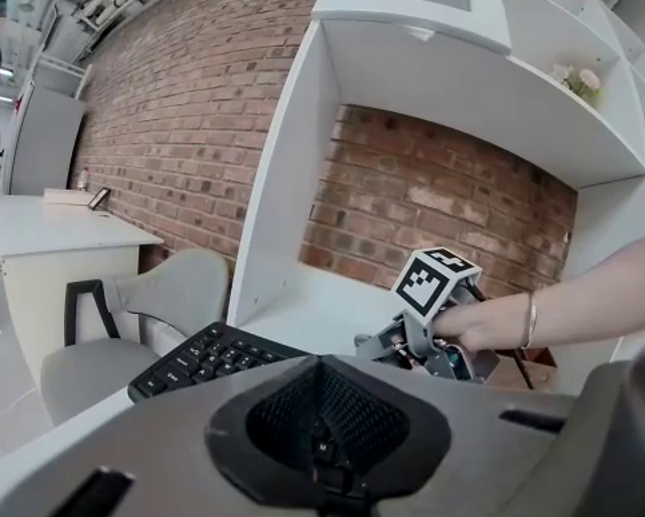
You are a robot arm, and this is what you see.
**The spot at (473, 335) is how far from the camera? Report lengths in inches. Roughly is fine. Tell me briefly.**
The camera depth at the spot at (473, 335) is 8 inches.

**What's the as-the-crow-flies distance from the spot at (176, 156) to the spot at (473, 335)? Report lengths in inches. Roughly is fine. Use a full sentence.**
The estimated distance from the spot at (473, 335) to the spot at (176, 156) is 39 inches.

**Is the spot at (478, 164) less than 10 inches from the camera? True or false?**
False.

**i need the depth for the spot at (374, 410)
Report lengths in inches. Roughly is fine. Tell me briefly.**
The camera depth at the spot at (374, 410) is 3 inches.

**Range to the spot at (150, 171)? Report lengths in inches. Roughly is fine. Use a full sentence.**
The spot at (150, 171) lies at roughly 27 inches from the camera.

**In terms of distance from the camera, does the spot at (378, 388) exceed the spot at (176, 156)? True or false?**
False.

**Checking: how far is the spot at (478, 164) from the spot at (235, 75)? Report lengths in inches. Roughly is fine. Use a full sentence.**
The 3D distance between the spot at (478, 164) and the spot at (235, 75) comes to 34 inches.

